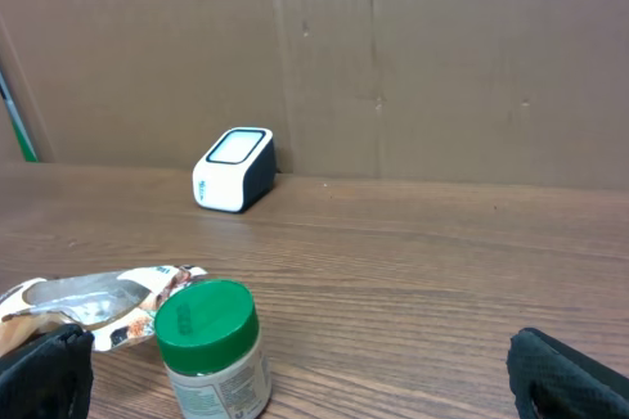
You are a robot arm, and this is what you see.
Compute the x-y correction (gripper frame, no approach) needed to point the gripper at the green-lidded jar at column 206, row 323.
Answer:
Left 6.6 cm and down 11.2 cm
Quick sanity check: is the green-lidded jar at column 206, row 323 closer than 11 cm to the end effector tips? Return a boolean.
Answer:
False
